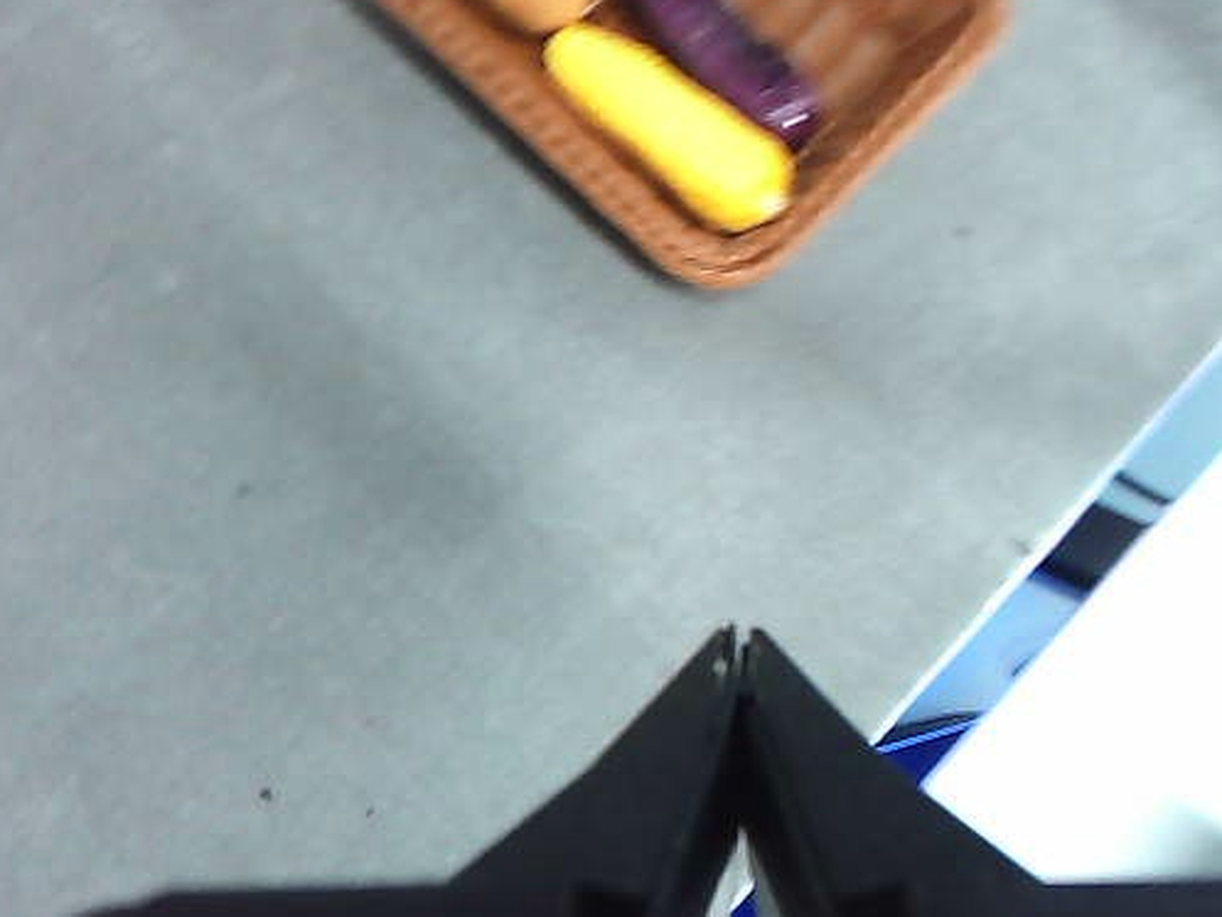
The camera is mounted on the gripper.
Reading the photo as a north-up map, which of the yellow bumpy vegetable at x=729, y=168 or the purple eggplant at x=684, y=15 would you reach first when walking in from its northern edge?
The purple eggplant

If detections are sorted by top-left-origin y in ascending order, which comes first, the purple eggplant at x=684, y=15 or the yellow bumpy vegetable at x=729, y=168?
The purple eggplant

